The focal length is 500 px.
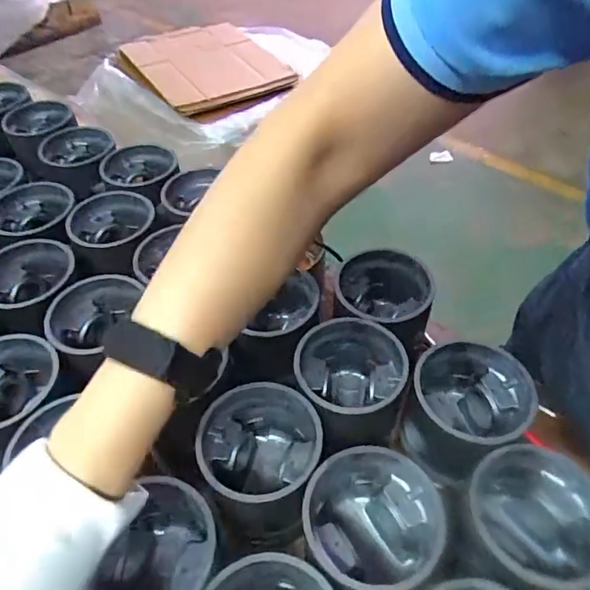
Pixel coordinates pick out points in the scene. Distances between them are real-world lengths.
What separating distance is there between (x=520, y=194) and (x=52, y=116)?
667 millimetres

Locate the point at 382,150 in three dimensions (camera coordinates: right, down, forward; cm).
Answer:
(5.0, -8.3, 28.6)

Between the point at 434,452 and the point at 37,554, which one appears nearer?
the point at 37,554

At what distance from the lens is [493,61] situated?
22.7 centimetres

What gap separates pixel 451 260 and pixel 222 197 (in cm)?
46.3

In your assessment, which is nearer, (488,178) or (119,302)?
(119,302)

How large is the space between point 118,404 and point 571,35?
0.28 metres

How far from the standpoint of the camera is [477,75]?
0.23m

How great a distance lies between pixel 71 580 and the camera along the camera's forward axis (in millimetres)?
238

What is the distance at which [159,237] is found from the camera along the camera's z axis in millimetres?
519

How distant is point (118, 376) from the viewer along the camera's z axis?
0.26 meters

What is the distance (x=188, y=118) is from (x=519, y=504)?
2.16 m

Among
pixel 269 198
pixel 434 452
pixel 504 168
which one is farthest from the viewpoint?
pixel 504 168

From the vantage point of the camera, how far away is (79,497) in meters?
0.24

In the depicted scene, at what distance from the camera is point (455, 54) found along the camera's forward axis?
0.22 meters

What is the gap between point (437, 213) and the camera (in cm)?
62.3

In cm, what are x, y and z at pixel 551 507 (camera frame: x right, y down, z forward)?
(17.6, 14.5, 34.1)

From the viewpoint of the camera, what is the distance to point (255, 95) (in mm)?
2249

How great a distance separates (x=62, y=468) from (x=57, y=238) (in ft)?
1.10

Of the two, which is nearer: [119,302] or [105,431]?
[105,431]

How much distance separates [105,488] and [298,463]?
0.498 feet

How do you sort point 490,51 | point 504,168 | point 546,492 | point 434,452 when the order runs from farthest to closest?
point 504,168
point 434,452
point 546,492
point 490,51

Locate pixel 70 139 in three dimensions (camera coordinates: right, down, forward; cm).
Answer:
(-30.4, -21.0, 67.5)
